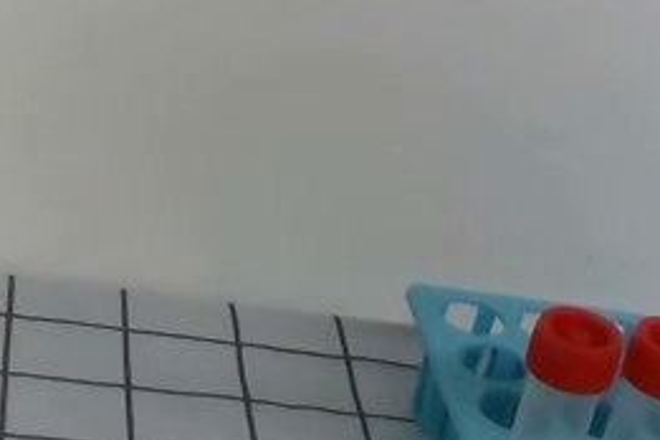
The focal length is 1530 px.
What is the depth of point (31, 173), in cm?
65.8
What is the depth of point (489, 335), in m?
0.59
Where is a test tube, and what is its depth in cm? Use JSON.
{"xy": [575, 347], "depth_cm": 50.0}
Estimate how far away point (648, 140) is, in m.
0.67
